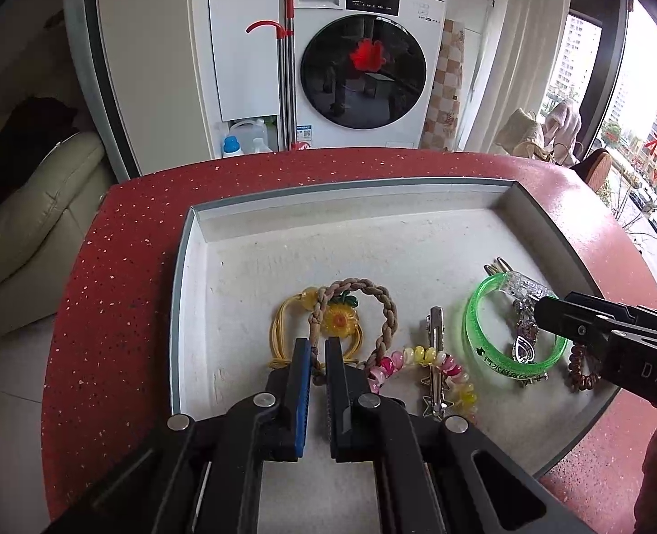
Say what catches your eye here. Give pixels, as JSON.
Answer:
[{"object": "braided cord bracelet", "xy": [380, 304]}]

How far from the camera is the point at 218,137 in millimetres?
850

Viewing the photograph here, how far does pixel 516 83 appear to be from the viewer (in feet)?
2.344

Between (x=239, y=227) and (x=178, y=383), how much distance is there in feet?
0.386

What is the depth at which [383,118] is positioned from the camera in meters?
1.030

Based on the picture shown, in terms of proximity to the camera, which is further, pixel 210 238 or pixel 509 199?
pixel 509 199

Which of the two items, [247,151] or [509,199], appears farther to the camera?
[247,151]

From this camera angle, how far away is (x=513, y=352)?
141mm

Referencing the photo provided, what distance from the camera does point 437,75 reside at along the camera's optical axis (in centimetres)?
93.3

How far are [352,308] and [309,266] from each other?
4.7 centimetres

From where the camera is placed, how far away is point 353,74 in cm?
86.2

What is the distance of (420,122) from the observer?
3.500 ft

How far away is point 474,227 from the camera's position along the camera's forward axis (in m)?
0.218

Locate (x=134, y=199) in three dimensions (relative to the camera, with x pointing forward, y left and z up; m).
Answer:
(0.234, 0.201, 0.072)

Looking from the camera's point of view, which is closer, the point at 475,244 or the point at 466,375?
the point at 466,375

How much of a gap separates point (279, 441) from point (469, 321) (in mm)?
128

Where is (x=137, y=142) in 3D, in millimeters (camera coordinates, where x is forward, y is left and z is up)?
(632, 567, 378)

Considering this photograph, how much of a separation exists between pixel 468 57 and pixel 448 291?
55.04 inches
